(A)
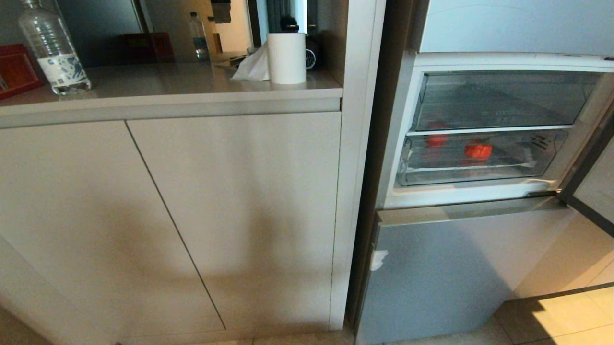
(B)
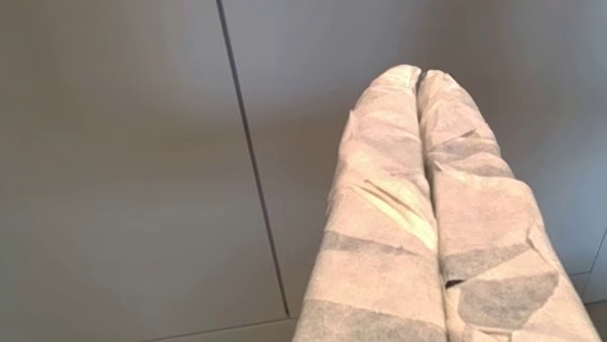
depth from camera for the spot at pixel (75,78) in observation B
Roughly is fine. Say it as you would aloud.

Twenty-four inches

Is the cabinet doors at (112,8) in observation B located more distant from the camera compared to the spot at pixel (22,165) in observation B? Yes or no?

No

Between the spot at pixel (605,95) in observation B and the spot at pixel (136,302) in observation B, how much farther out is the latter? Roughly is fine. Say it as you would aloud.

Seven inches

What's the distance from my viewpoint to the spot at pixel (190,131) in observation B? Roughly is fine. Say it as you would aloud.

Twenty-six inches

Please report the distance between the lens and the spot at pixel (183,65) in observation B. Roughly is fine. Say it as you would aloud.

Twenty-four inches

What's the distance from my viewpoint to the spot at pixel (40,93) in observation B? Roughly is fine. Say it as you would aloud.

Twenty-four inches

